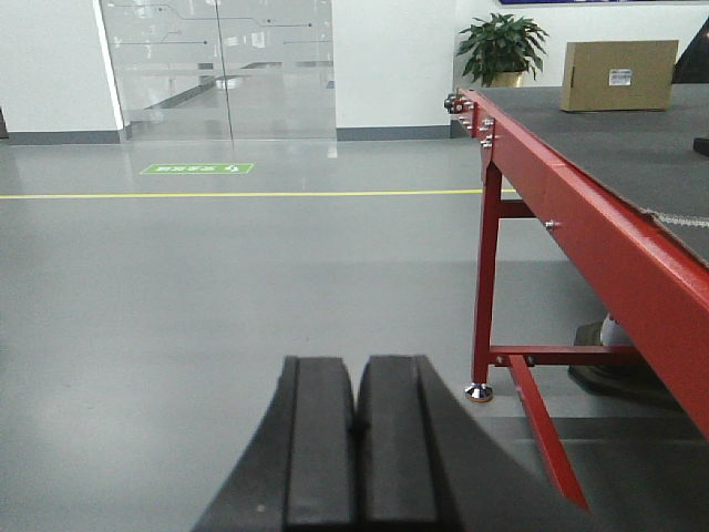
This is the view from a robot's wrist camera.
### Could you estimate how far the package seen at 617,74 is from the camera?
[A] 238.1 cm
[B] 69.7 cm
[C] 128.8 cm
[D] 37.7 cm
[C] 128.8 cm

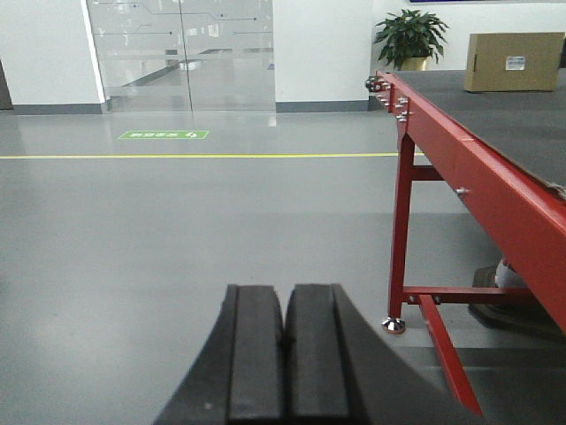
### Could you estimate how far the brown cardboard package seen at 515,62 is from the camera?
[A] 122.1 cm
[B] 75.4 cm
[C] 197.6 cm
[A] 122.1 cm

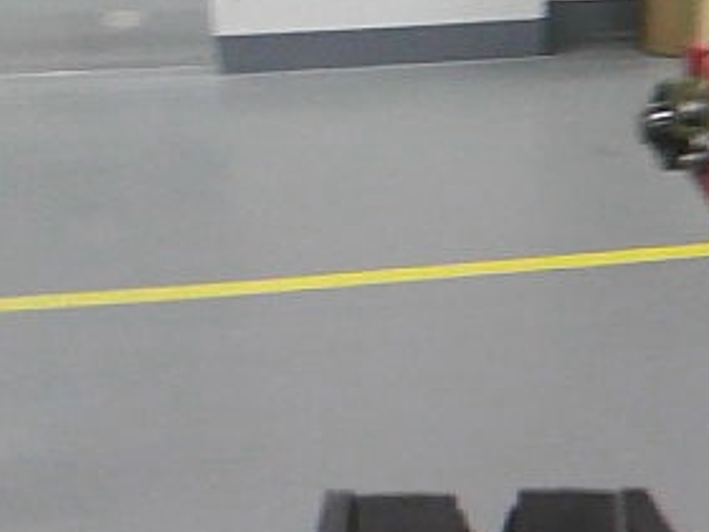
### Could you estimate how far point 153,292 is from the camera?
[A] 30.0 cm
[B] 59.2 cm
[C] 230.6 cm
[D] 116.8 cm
[C] 230.6 cm

